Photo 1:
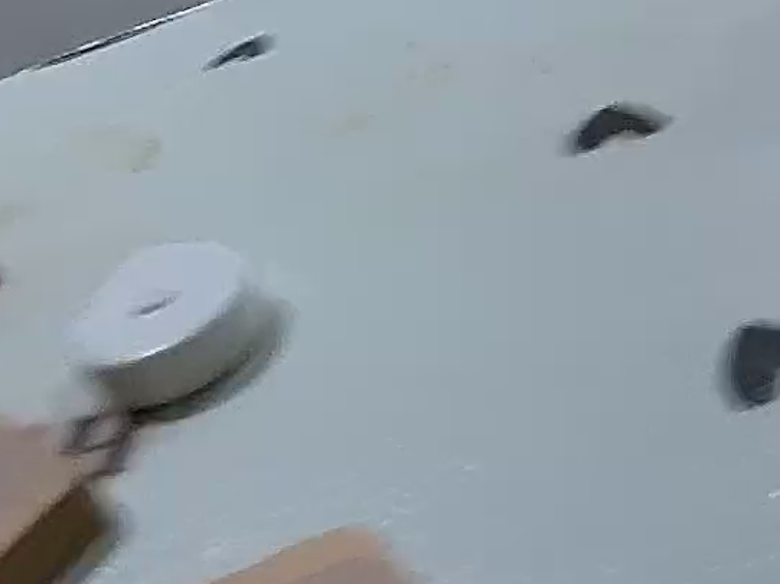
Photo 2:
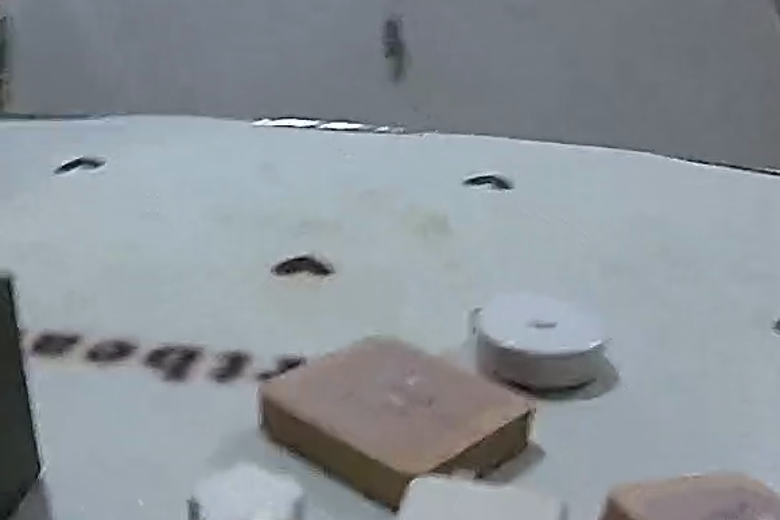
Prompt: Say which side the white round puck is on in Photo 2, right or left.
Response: right

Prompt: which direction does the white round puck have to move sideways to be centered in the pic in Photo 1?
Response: right

